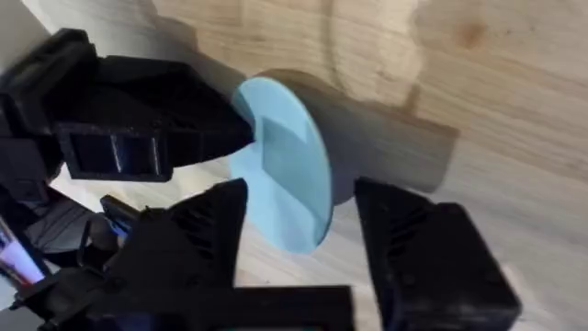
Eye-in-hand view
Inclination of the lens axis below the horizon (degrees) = 43
